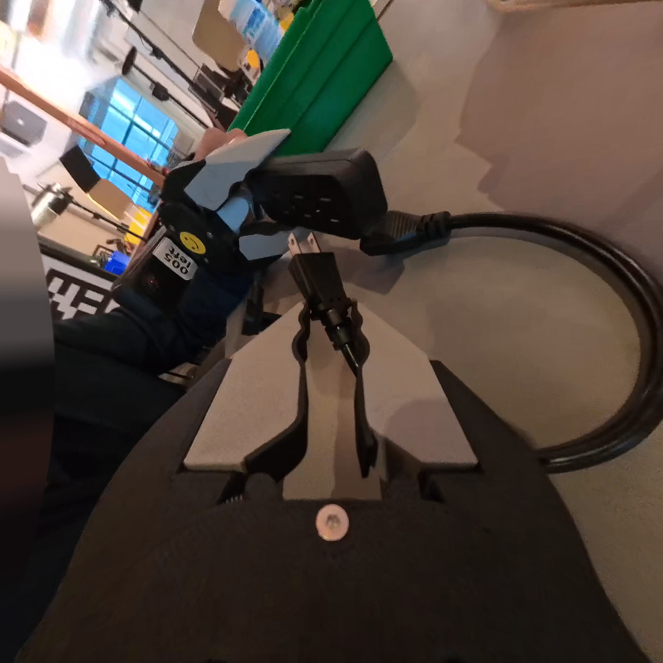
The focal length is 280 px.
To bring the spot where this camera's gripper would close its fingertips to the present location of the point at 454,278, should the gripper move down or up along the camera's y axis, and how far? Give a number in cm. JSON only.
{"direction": "up", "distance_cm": 2.0}

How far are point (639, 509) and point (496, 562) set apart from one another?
92 mm

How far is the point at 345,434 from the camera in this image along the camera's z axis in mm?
192

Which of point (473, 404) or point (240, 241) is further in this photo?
point (240, 241)

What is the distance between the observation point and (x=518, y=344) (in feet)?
0.450

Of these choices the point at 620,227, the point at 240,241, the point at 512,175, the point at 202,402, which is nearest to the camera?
the point at 202,402

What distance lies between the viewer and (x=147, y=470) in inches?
2.43

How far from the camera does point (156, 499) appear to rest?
0.186 feet

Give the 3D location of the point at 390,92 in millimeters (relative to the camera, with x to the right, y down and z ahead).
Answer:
(72, -292, 340)

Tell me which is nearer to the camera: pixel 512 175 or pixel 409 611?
pixel 409 611

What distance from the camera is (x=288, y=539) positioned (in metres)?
0.047

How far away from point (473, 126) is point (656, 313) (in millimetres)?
187

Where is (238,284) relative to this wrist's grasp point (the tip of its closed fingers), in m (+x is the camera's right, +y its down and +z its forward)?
(-0.140, -0.057, 0.268)

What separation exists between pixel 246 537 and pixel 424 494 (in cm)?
3.9

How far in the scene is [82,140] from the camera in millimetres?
4295

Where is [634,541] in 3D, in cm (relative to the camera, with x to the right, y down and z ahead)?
(9.9, 6.9, 9.1)

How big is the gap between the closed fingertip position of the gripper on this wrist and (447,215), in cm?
10.4

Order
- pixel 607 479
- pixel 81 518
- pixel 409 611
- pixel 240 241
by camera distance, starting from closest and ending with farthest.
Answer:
pixel 409 611, pixel 607 479, pixel 240 241, pixel 81 518

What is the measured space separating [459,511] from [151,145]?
22.370ft

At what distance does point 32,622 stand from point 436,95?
579 millimetres

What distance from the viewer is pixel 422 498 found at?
0.208 ft

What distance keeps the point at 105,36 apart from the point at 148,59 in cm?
59.5

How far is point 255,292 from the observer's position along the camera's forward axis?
0.329 m

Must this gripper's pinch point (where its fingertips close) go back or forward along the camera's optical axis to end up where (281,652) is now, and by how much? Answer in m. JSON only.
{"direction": "back", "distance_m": 0.116}

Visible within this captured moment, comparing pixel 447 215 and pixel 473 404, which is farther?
pixel 447 215

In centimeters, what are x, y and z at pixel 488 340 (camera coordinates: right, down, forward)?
(8.3, 0.5, 14.8)

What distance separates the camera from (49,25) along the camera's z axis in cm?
354.2
